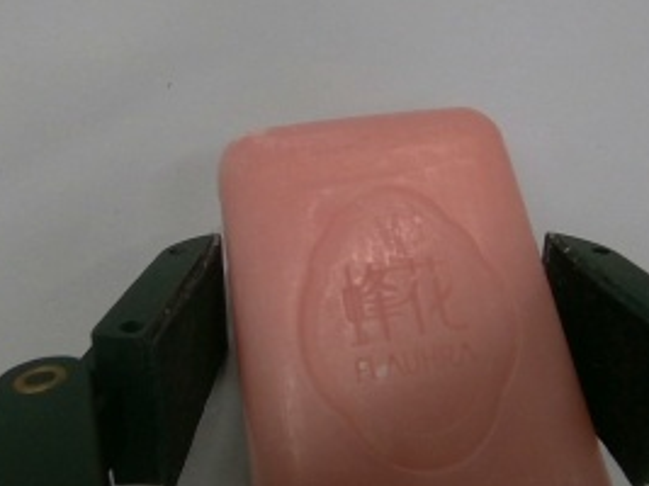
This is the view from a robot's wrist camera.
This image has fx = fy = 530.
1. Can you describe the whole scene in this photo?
A pink bar of soap with rounded corners lies in view against a plain, pale grey-white surface. Its face is stamped with an outlined emblem containing Chinese characters and Latin letters. Dark green-black gripper jaws sit on either side of it, with a brass-coloured ring visible on the left one.
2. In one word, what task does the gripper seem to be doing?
Grasping
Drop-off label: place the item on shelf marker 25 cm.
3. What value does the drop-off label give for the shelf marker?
The label gives a shelf marker value of 25 cm.
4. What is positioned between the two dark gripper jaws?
A pink bar of soap is between the two dark gripper jaws.
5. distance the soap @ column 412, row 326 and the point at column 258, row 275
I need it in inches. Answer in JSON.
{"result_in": 0.9}
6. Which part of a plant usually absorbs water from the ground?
The roots usually absorb water from the ground.
